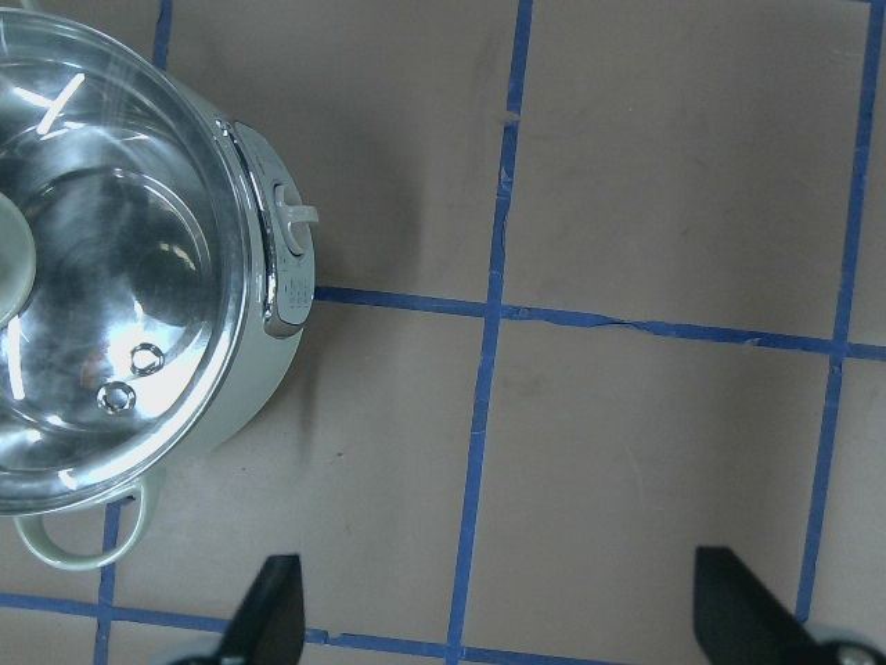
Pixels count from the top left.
is the lid located at (x=121, y=335) left of the jaws
True or false?
Answer: true
What's the camera depth reading for the lid located at (x=121, y=335)?
Answer: 39.6 cm
Estimate the vertical offset, in the tool frame, from the end-effector axis to the lid located at (x=121, y=335).
Answer: 3.4 cm up
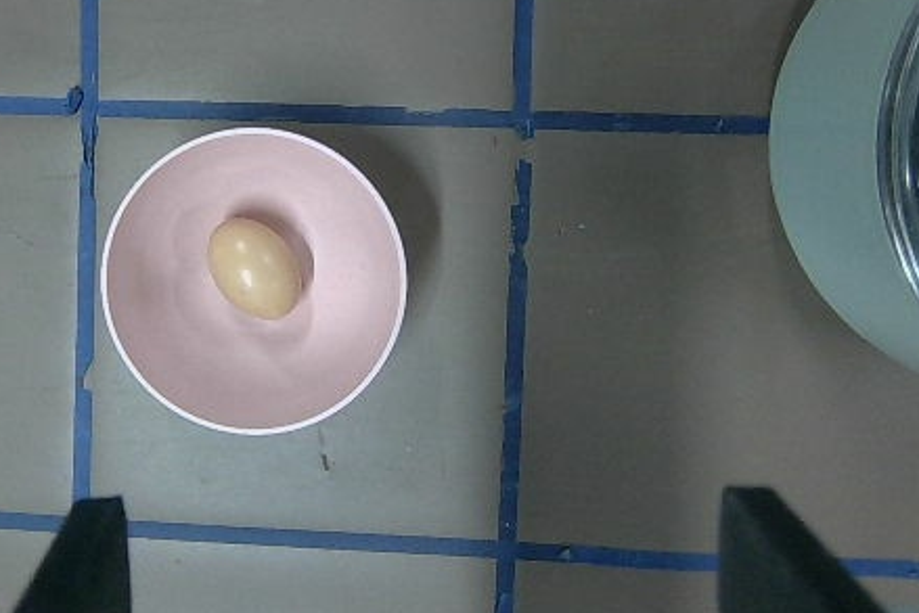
is the egg left of the jaws
True or false?
Answer: true
What's the camera depth reading for the egg?
Answer: 50.0 cm
